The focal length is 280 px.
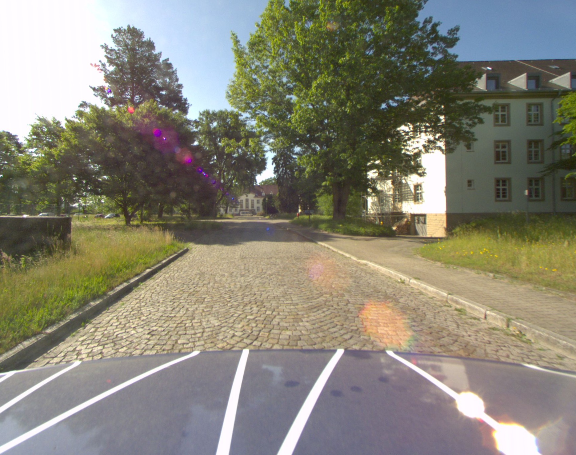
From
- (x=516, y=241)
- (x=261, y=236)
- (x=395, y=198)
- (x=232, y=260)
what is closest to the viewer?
(x=232, y=260)

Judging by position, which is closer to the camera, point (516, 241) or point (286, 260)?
point (286, 260)

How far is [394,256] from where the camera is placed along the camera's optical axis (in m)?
10.8

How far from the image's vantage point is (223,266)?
837 cm

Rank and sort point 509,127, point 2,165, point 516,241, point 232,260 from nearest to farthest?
point 232,260 < point 516,241 < point 2,165 < point 509,127

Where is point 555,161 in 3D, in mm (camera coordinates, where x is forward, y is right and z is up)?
(29586, 24136, 6182)

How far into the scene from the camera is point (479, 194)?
1132 inches

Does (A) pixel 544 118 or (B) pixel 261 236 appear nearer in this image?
(B) pixel 261 236

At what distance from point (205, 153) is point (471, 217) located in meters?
25.3

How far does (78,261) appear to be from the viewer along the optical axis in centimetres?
613

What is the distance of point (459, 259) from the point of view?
8964 millimetres

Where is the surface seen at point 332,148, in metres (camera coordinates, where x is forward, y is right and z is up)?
(19.61, 2.88, 5.43)

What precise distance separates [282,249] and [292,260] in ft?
7.67

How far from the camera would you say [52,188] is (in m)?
22.6

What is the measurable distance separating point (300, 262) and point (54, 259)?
6.70 meters

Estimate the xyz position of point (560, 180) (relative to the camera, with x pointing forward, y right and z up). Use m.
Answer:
(29.76, 24.56, 4.44)

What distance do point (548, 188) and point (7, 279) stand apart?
38417 mm

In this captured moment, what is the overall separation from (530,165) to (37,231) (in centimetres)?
3698

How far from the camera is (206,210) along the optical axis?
7388 centimetres

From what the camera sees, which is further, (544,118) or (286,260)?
(544,118)

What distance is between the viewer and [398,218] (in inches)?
1475

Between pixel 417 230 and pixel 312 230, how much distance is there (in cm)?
1738

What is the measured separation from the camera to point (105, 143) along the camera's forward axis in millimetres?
21508
